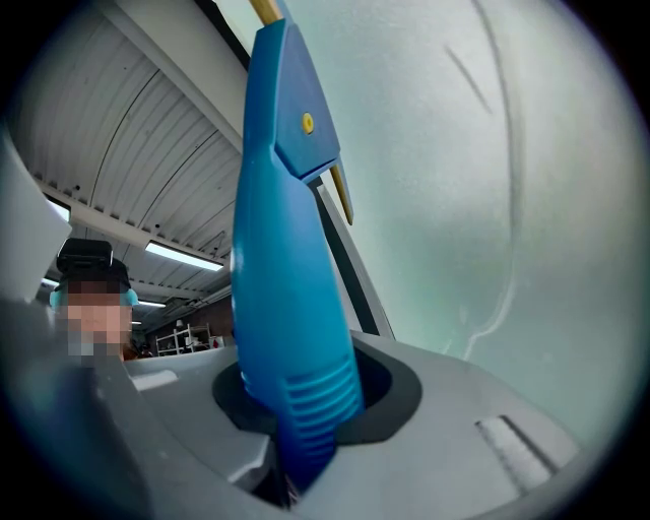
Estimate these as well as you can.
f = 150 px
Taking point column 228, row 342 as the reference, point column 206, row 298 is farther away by 0.65 meters.
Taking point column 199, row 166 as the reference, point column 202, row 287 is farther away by 2.16 meters.
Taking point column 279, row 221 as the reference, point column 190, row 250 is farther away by 1.93 meters.
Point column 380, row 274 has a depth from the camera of 0.62 meters.
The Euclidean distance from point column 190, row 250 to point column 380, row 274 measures 2.66 meters.
